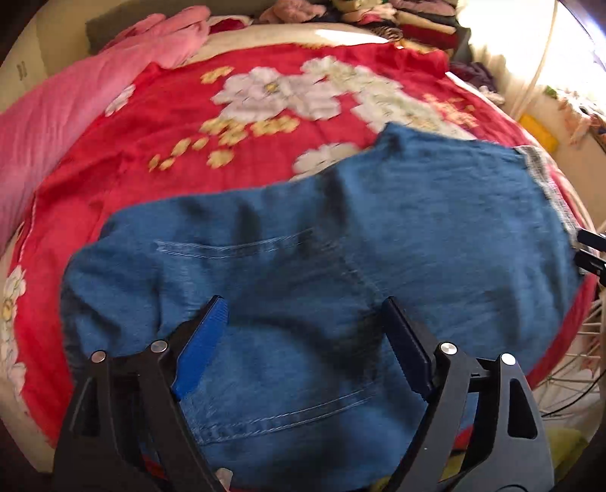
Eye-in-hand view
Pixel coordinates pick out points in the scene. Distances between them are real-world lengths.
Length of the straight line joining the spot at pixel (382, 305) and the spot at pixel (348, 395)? My estimate is 49 millimetres.
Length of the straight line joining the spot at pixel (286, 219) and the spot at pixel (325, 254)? My estimate is 30 millimetres.
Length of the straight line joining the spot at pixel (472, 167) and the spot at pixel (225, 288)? My estimate is 233 millimetres.
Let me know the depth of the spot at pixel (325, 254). Maybe 126 millimetres.
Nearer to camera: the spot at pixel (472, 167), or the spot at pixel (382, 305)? It's the spot at pixel (382, 305).
